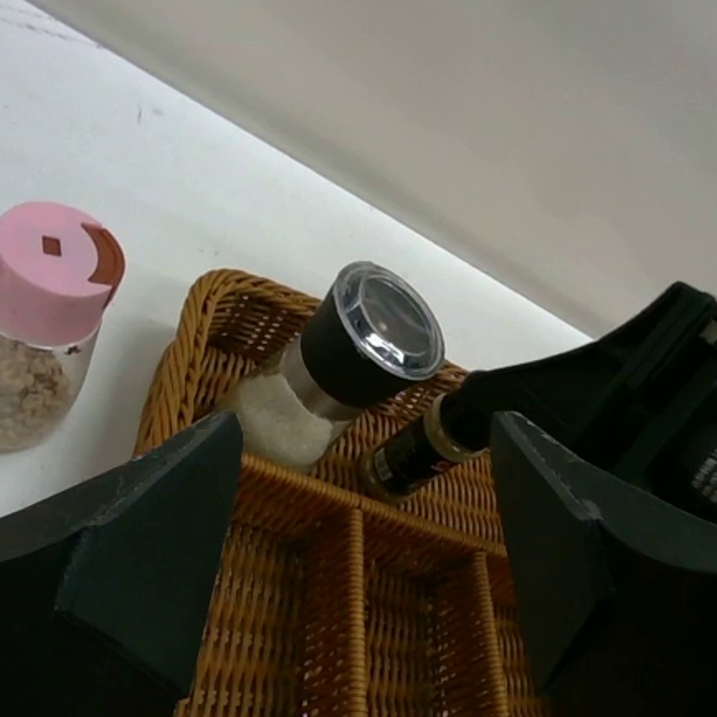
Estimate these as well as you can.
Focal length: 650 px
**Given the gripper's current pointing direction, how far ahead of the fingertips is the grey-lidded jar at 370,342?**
9.5 cm

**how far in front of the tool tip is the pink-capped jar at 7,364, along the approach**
7.5 cm

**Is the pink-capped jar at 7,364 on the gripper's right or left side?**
left

